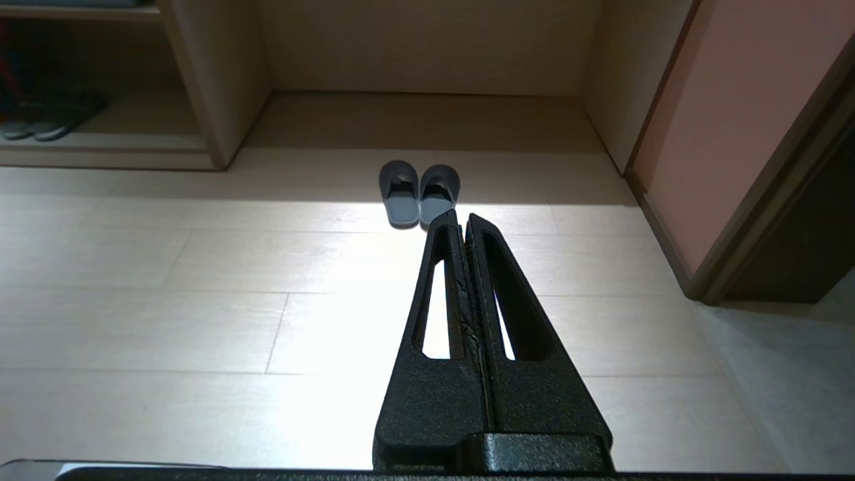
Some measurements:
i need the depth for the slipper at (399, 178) Somewhere near 118.3 cm.
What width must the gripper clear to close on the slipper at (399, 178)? 9.4 cm or so.
